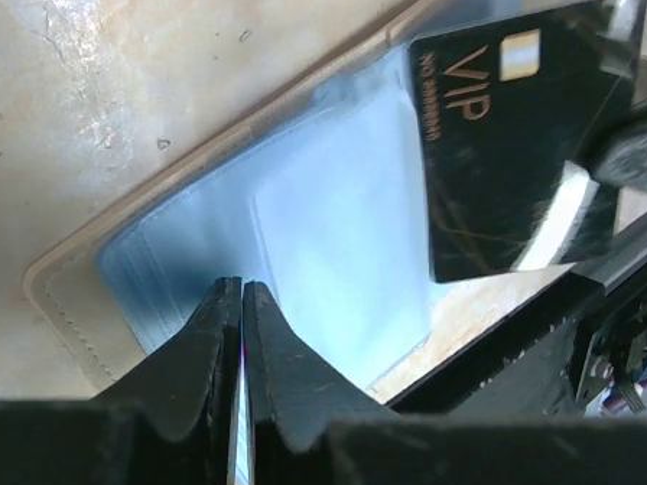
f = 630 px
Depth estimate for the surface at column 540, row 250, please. 19.5 centimetres
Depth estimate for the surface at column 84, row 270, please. 12.5 centimetres
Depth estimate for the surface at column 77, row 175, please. 11.5 centimetres
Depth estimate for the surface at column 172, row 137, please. 12.7 centimetres
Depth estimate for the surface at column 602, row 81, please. 16.4 centimetres
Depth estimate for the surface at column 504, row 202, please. 18.4 centimetres
